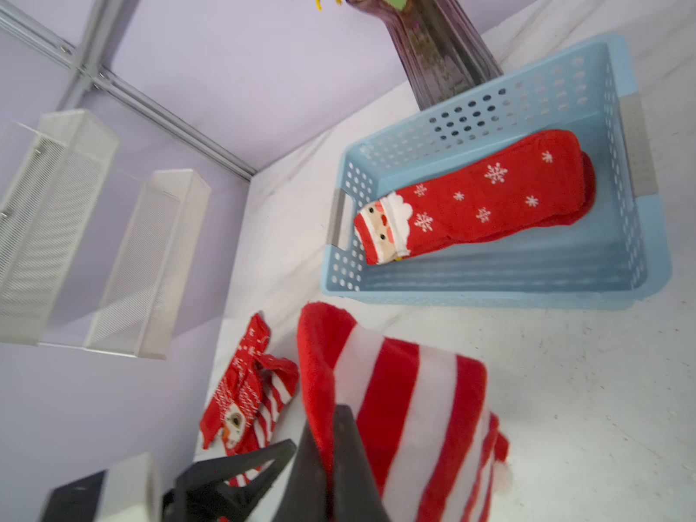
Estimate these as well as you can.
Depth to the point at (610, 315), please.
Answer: 26.7 cm.
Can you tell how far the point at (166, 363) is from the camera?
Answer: 58.4 cm.
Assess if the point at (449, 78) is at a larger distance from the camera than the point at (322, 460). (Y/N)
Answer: Y.
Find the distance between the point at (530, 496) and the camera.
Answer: 26.3 cm.
